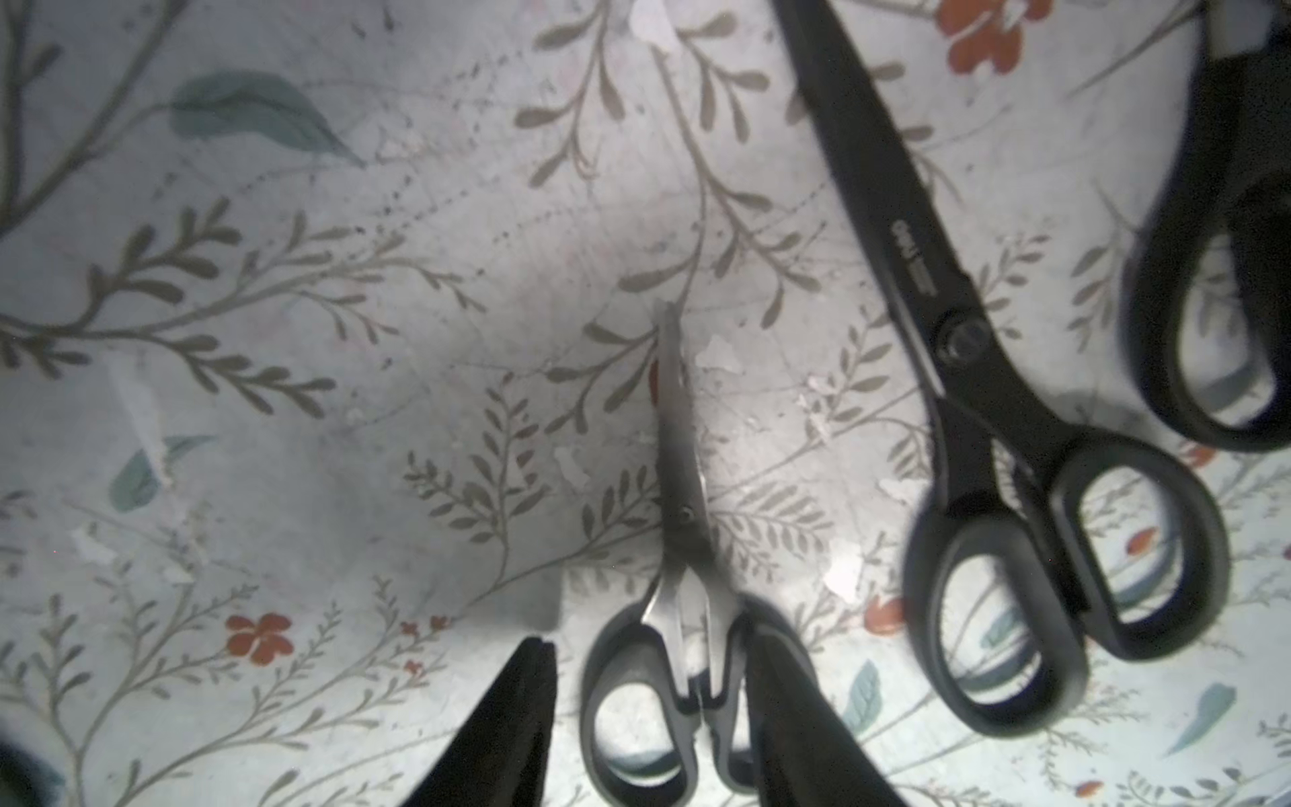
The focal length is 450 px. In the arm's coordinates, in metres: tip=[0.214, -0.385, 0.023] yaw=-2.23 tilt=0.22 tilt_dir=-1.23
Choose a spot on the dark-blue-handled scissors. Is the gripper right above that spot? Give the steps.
Dark-blue-handled scissors: pixel (984, 405)
Spot straight below the gripper: (642, 634)
Gap right in the image ≈ 0.066 m
Gap up in the image ≈ 0.050 m
Image right, in the arm's axes = (cos(yaw), sin(yaw)) = (cos(-2.23), sin(-2.23)) = (-0.612, -0.790)
Image up, in the arm's axes = (-sin(yaw), cos(yaw)) = (0.790, -0.612)
Move = gap right × image right + gap up × image up = 0.066 × (-0.612, -0.790) + 0.050 × (0.790, -0.612) = (-0.001, -0.083) m
New position = tip + move = (0.214, -0.385) + (-0.001, -0.083) = (0.213, -0.468) m
Distance to move = √((-0.001)² + (-0.083)²) = 0.083 m
Lined up (within 0.02 m)? 0.083 ≥ 0.02, so no
